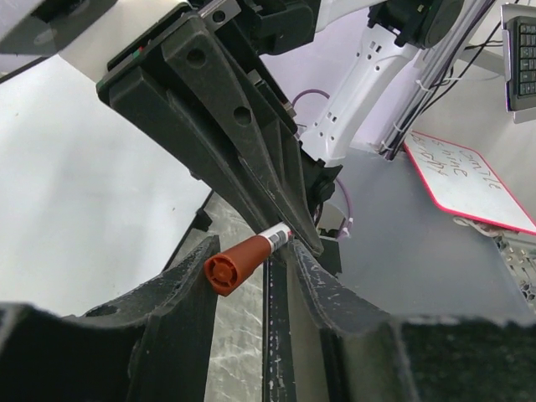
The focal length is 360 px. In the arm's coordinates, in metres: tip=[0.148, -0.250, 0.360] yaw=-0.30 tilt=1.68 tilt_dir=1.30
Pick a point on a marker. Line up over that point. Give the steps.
Marker: at (231, 265)
Spot straight below the gripper: (253, 245)
Error right in the image ≈ -0.010 m
Error up in the image ≈ -0.027 m
Image right, in the arm's axes = (cos(yaw), sin(yaw)) = (cos(-0.30), sin(-0.30)) = (0.955, -0.296)
Image up, in the arm's axes = (-sin(yaw), cos(yaw)) = (0.296, 0.955)
Move = error right × image right + error up × image up = -0.010 × (0.955, -0.296) + (-0.027) × (0.296, 0.955) = (-0.018, -0.023) m
Goal = tip + move = (0.148, -0.250) + (-0.018, -0.023) = (0.130, -0.273) m
Length of the move = √((-0.018)² + (-0.023)²) = 0.029 m
Lined up to begin with (within 0.02 m)? 0.029 ≥ 0.02, so no
